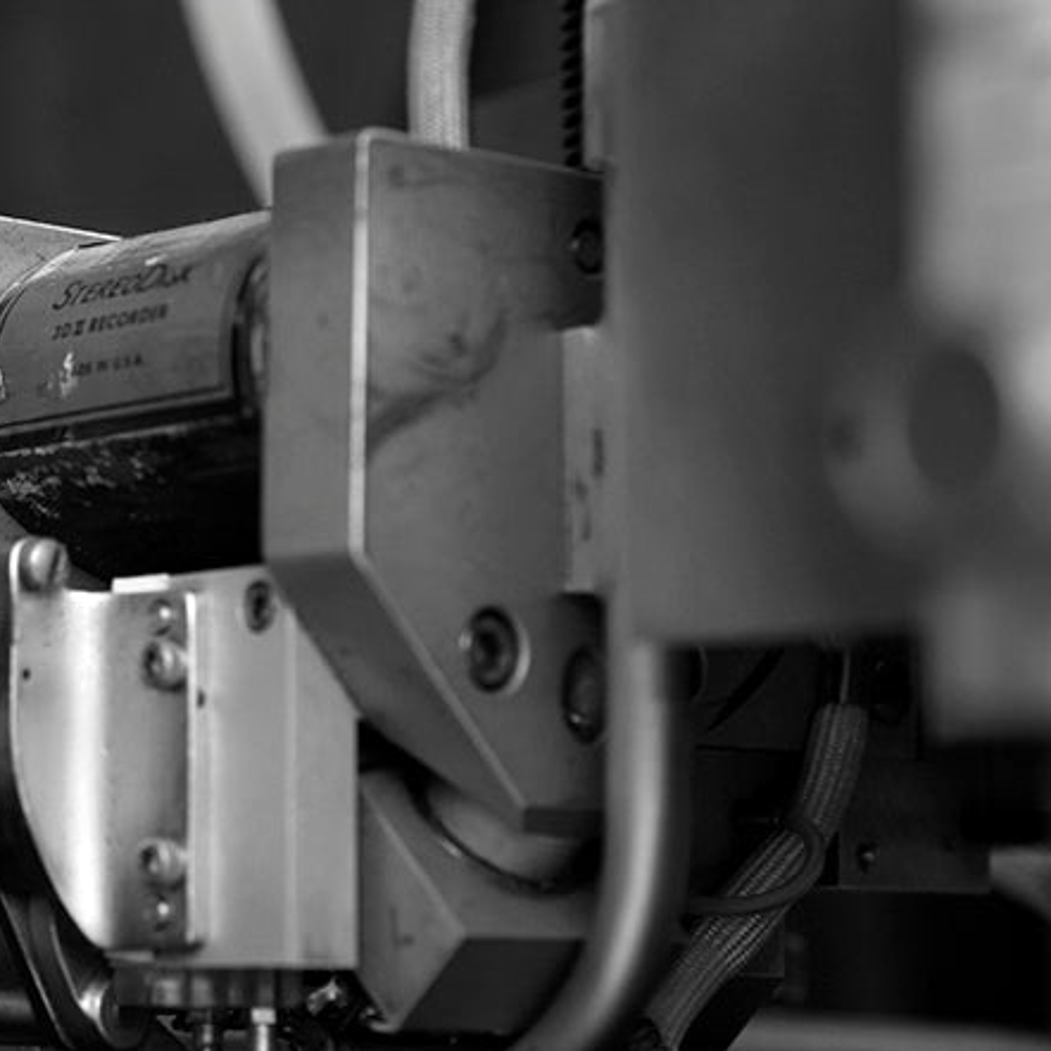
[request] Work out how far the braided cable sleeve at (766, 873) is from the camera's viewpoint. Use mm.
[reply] 486 millimeters
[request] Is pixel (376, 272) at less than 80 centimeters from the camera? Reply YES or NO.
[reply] YES
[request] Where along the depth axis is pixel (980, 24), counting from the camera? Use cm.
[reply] 38.5 centimeters
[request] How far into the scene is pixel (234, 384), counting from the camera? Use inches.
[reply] 18.7 inches
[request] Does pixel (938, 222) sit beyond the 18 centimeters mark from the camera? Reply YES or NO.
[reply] YES
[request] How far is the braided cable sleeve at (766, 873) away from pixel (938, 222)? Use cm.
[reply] 11.9 centimeters
